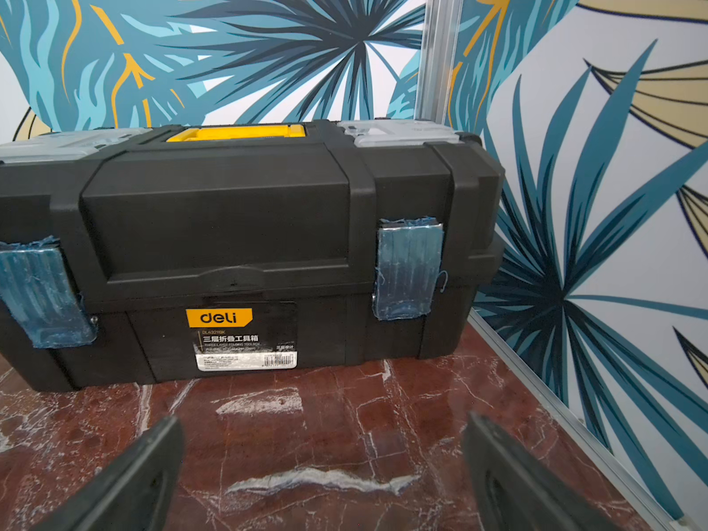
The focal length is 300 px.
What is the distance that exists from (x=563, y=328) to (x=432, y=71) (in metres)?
0.35

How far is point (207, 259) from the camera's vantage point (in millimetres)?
199

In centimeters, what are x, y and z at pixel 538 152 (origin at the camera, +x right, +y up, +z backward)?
(18.2, 10.5, -31.8)

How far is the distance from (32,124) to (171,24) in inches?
8.51

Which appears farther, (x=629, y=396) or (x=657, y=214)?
(x=629, y=396)

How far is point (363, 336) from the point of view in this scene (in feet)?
0.86

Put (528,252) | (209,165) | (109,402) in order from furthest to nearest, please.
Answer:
1. (528,252)
2. (109,402)
3. (209,165)

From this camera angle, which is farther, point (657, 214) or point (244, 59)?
point (244, 59)

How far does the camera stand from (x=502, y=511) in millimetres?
85

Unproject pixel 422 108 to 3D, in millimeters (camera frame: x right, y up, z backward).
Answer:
(100, 222, -462)

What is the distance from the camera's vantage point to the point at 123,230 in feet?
0.59

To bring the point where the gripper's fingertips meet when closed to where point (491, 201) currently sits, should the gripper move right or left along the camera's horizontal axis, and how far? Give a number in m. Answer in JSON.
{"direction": "right", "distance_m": 0.105}

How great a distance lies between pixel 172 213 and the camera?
7.13 inches

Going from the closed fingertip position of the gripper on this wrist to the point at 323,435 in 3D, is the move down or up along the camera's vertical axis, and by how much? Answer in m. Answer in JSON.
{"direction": "down", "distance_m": 0.074}

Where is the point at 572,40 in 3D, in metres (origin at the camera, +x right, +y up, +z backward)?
(0.184, 0.179, -0.273)

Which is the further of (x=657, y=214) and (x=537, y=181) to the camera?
(x=537, y=181)

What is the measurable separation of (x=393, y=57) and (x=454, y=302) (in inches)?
14.10

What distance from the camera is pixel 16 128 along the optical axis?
1.095ft

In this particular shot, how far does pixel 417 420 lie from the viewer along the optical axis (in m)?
0.25

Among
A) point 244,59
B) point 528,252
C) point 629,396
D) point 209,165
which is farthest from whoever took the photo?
point 244,59

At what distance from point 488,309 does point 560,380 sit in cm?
11.0

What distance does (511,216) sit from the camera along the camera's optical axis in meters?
0.36

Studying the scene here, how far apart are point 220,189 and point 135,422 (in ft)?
0.64

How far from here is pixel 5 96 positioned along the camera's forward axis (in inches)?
12.50

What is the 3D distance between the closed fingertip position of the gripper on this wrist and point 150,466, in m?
0.05

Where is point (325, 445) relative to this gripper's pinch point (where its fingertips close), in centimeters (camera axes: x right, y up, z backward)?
(-1.3, -7.8, -13.1)

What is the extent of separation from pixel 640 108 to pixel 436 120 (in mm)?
258
